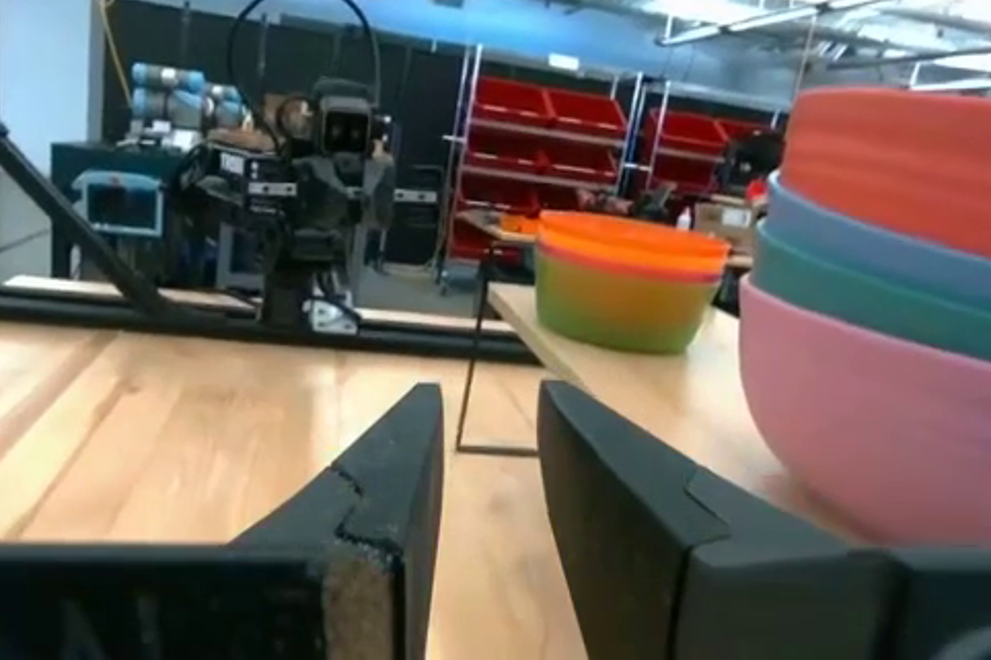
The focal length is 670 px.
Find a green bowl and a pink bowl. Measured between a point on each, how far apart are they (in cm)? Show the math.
Green bowl: at (628, 311), depth: about 38.6 cm
Pink bowl: at (924, 434), depth: about 17.9 cm
Difference in the image plane: about 3.3 cm
Depth difference = 38.6 - 17.9 = 20.7 cm
Distance = sqrt(difference in the image plane^2 + depth difference^2) = sqrt(3.3^2 + 20.7^2) = 21.0 cm
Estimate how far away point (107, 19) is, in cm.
424.6
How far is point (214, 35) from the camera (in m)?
4.26
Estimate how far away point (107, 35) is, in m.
4.26
